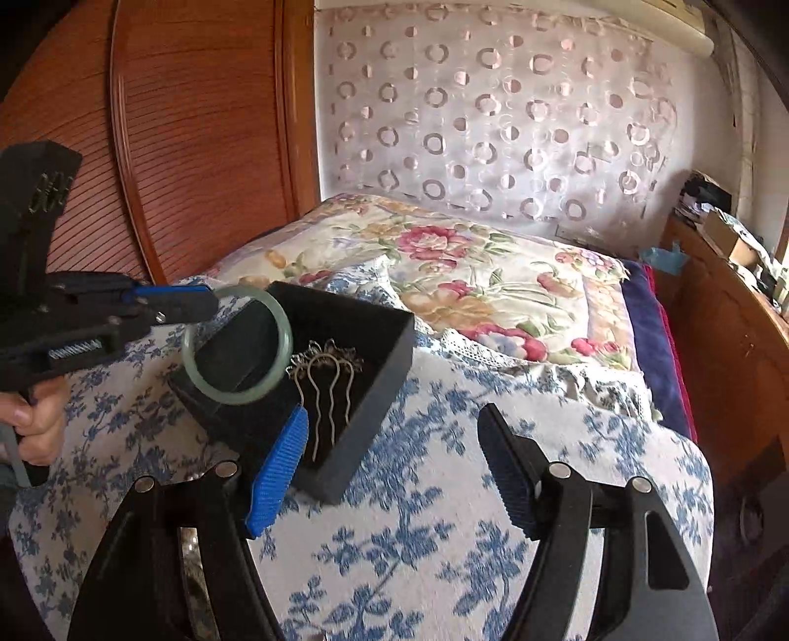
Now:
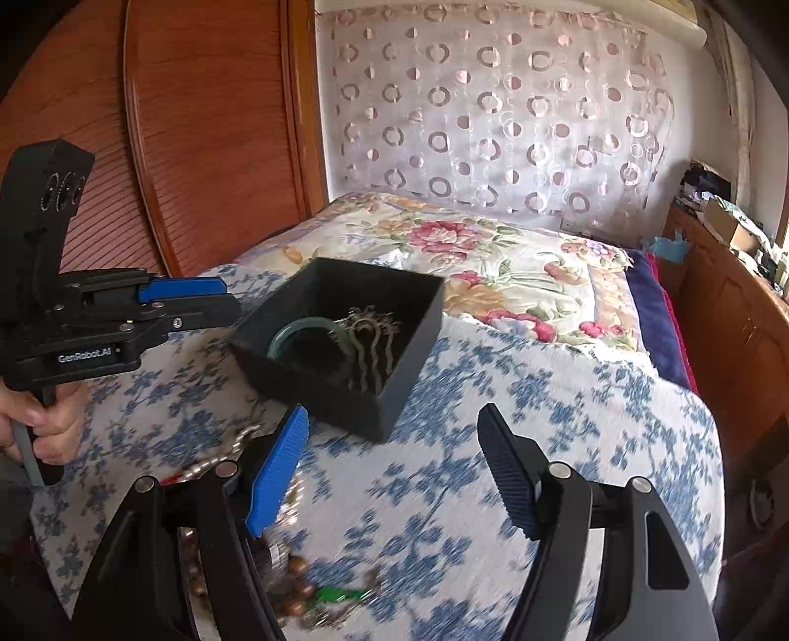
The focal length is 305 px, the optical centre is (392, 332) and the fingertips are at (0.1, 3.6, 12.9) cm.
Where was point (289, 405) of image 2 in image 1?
[240, 443]
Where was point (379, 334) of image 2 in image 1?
[339, 373]
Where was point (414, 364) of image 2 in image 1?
[375, 412]
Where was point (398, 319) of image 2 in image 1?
[361, 356]
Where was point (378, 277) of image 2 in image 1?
[342, 308]
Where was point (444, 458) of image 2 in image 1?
[399, 526]
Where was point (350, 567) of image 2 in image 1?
[295, 629]
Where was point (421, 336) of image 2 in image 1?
[384, 379]
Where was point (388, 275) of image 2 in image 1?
[352, 307]
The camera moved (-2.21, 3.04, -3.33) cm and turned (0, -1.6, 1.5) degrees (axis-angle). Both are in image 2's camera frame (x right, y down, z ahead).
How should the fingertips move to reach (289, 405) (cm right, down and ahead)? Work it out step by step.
In image 1: (240, 443)
Lens distortion: too large to triangulate
Estimated depth ≈ 21.5 cm
Right of the camera ≈ -7.7 cm
Down from the camera ≈ 5.5 cm
Offset = (right, down, depth) - fingertips = (-7.7, 5.5, 21.5) - (0.1, 3.6, 12.9) = (-7.8, 1.9, 8.6) cm
Would the fingertips close on that exact spot? no
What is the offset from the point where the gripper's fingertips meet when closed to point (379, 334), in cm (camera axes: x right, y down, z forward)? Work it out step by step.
In image 1: (339, 373)
Lens distortion: small
Corrected for the turn = (339, 373) rotated by (0, 1.6, -1.5) degrees = (349, 374)
Parallax in y = 374 - 334 = 40 px
Pixels from centre = 374 - 332 = 42 px
Depth = (focal length · move down - pixels from centre · move ahead) / parallax = (305 · 3.04 - 42 · (-3.33)) / 40 = (927.2 - (-139.86)) / 40 = 1067.06 / 40 = 26.7 cm
Right of the camera = (x - centre x) · depth / focal length = (379 - 392) · 26.7 / 305 = -1.1 cm
Down from the camera = (y - centre y) · depth / focal length = (334 - 332) · 26.7 / 305 = 0.2 cm
Offset = (right, down, depth) - fingertips = (-1.1, 0.2, 26.7) - (0.1, 3.6, 12.9) = (-1.2, -3.4, 13.8) cm
Would the fingertips close on that exact spot? no
